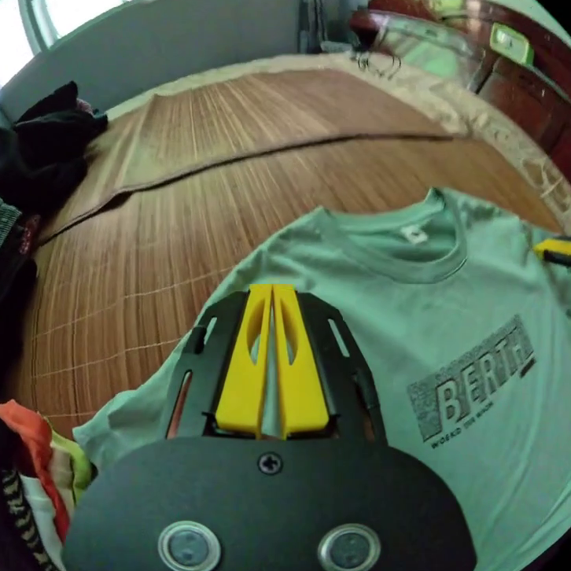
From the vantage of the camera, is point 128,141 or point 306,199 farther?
point 128,141

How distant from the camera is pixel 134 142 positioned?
0.38 m

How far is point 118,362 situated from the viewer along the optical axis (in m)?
0.18

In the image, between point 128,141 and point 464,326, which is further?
point 128,141

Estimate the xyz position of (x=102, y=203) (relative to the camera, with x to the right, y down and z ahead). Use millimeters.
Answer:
(-317, -148, 290)

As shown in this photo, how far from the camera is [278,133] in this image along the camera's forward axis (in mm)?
356

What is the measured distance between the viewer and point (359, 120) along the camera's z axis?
39.0 cm

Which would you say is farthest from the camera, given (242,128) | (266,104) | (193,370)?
(266,104)

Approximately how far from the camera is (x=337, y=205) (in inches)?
10.65

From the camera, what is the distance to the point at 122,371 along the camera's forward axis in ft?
0.59

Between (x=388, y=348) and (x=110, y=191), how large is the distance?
1.592 ft

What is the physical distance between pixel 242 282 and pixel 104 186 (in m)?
0.37

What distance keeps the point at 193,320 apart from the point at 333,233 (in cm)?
17.4

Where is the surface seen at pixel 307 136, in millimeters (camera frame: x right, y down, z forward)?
(44, -268, 349)

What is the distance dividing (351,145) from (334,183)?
0.12 m

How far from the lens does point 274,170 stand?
0.997 ft

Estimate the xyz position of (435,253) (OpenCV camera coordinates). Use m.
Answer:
(0.180, -0.039, 0.231)

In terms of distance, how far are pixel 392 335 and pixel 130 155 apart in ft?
1.85

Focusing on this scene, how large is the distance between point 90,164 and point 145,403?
603mm

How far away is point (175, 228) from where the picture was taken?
25.9 centimetres

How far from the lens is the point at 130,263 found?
238 mm

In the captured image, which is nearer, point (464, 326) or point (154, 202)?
point (464, 326)

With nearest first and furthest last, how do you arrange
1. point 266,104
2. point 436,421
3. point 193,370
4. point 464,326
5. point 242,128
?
1. point 193,370
2. point 436,421
3. point 464,326
4. point 242,128
5. point 266,104
